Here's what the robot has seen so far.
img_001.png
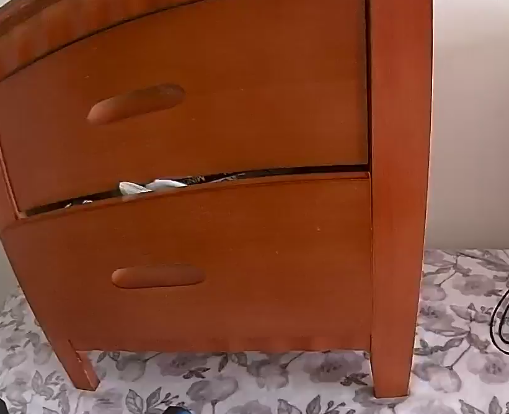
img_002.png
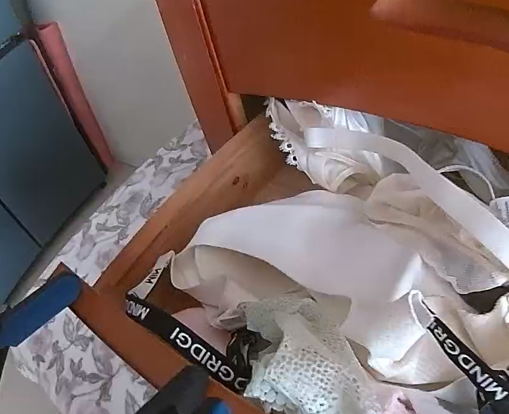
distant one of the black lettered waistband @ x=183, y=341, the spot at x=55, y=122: the spot at x=55, y=122
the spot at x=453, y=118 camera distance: 19.5 cm
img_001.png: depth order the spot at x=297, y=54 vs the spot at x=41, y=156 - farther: the spot at x=41, y=156
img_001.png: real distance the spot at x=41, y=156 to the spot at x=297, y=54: 27.1 cm
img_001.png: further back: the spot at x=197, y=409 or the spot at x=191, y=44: the spot at x=197, y=409
